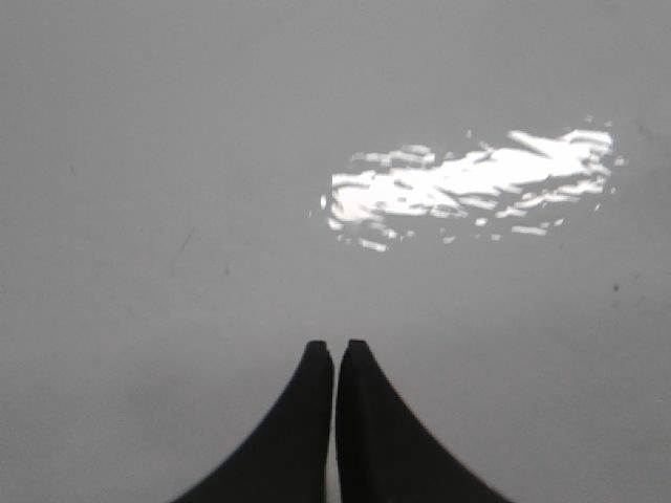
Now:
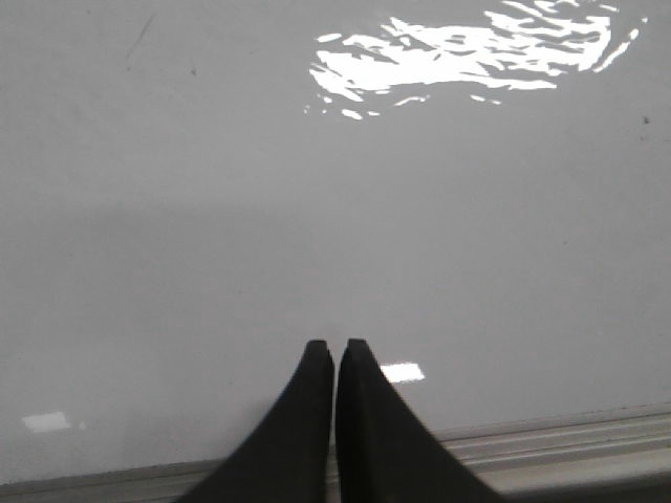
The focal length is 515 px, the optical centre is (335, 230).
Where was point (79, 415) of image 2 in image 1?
out of view
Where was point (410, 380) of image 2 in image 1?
out of view
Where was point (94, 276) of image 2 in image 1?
[140, 485]
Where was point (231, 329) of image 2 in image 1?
out of view
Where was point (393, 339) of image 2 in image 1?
out of view
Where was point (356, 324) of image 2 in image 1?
out of view
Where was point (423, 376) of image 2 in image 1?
out of view
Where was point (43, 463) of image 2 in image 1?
out of view
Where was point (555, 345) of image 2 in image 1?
out of view
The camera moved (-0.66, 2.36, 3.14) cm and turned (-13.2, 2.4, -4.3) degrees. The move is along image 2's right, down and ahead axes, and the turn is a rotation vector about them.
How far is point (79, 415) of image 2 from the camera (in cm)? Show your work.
Same point in image 1: out of view, so can't triangulate
Depth by eye ≈ 14.1 cm
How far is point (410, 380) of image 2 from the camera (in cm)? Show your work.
Same point in image 1: out of view, so can't triangulate
Depth by eye ≈ 14.6 cm
